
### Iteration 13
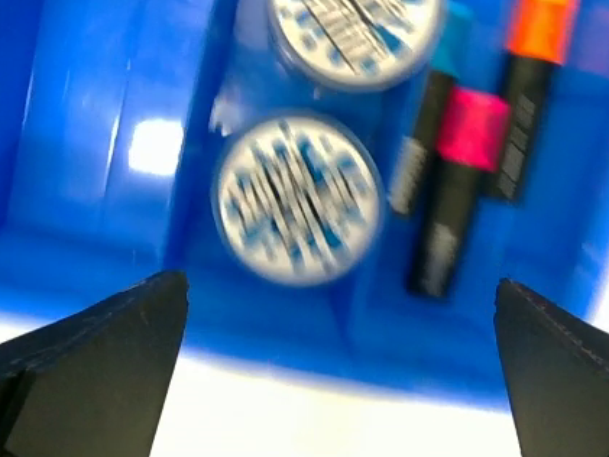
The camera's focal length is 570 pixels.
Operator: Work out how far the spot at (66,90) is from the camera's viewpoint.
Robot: ~10.5 in
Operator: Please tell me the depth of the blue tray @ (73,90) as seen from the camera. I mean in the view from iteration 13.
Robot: ~10.5 in
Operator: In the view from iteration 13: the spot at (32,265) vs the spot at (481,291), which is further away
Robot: the spot at (481,291)

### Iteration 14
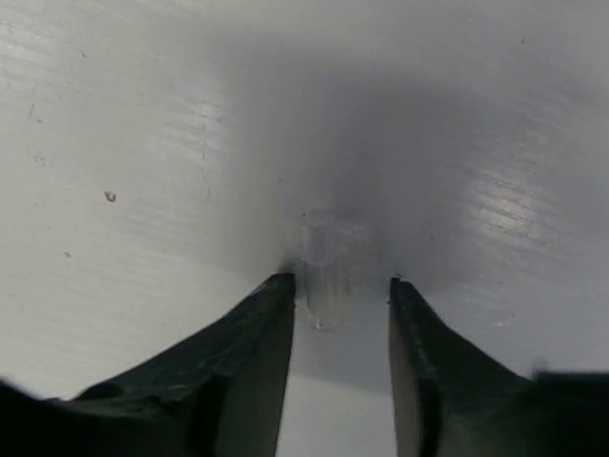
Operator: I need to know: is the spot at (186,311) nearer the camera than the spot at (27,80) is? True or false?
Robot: false
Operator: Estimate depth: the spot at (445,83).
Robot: ~4.6 in
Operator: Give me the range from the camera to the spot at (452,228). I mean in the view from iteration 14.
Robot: ~5.4 in
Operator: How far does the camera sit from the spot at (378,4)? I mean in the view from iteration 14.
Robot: ~4.3 in
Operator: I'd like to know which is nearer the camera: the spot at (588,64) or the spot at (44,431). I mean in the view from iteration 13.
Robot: the spot at (44,431)
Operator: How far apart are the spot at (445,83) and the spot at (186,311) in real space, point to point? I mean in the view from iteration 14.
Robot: ~3.6 in
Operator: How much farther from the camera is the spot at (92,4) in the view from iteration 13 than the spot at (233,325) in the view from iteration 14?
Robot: 6.1 in
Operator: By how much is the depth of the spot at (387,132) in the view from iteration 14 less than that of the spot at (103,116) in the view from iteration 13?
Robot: 5.8 in
